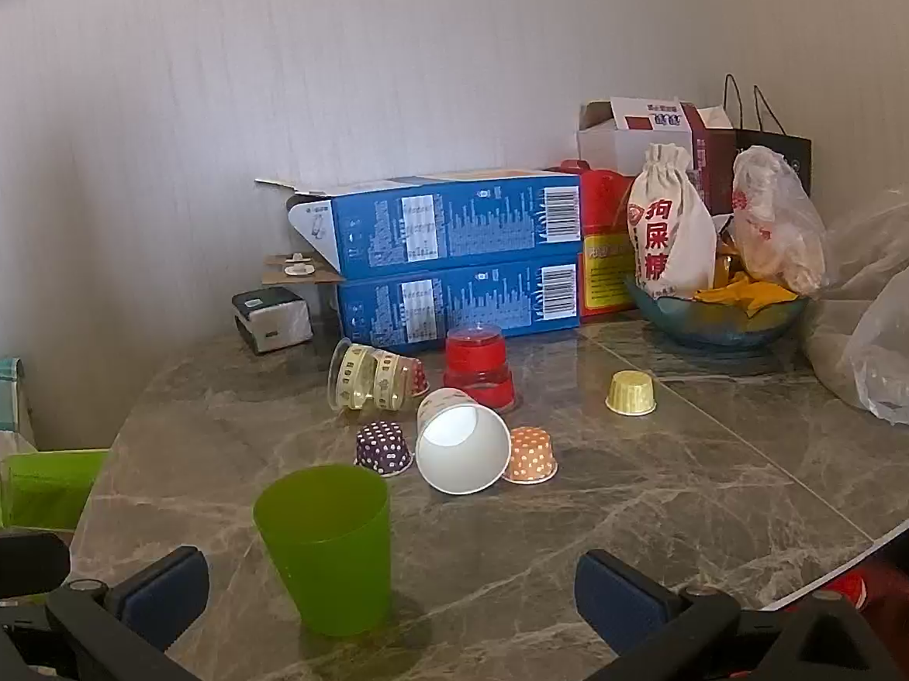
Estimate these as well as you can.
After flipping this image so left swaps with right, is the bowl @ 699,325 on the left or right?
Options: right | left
left
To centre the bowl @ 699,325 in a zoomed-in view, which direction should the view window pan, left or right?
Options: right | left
right
